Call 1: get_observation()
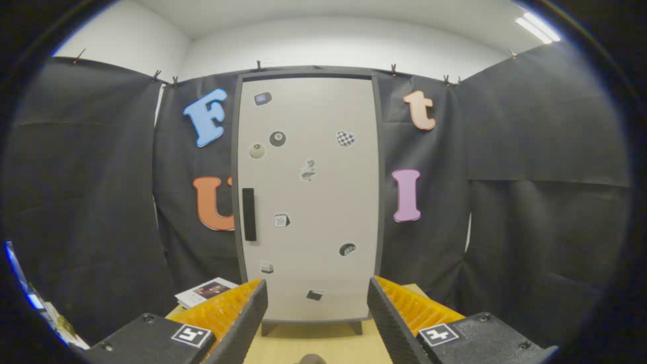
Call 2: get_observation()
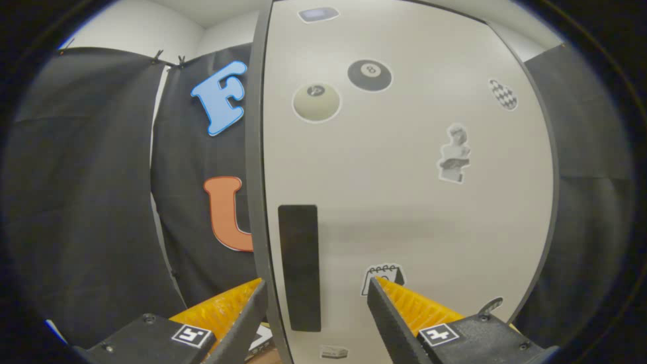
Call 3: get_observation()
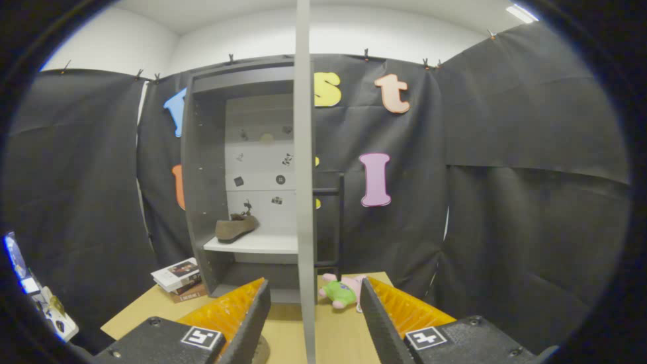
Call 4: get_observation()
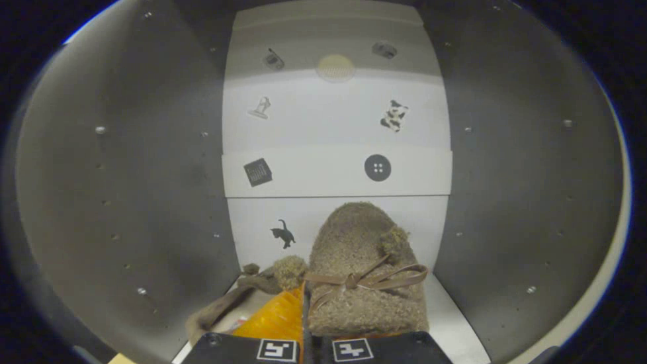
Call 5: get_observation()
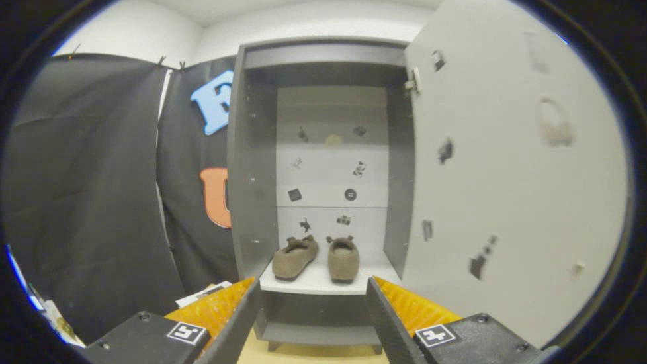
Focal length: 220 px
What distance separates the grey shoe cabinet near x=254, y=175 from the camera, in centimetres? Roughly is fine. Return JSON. {"estimate_cm": 53}
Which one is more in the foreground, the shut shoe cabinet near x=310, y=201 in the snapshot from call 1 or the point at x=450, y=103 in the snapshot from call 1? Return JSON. {"estimate": "shut shoe cabinet near x=310, y=201 in the snapshot from call 1"}
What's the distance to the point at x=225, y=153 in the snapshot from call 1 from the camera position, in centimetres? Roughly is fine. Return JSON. {"estimate_cm": 103}
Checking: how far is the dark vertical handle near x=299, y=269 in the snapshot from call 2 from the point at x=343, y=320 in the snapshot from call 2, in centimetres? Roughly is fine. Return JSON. {"estimate_cm": 9}
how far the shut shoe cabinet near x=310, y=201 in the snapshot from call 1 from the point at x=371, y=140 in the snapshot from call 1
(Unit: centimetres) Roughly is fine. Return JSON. {"estimate_cm": 23}
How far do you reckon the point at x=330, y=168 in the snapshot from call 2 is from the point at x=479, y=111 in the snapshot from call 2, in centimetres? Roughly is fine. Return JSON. {"estimate_cm": 17}
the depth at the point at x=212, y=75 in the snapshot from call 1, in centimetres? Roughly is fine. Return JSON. {"estimate_cm": 105}
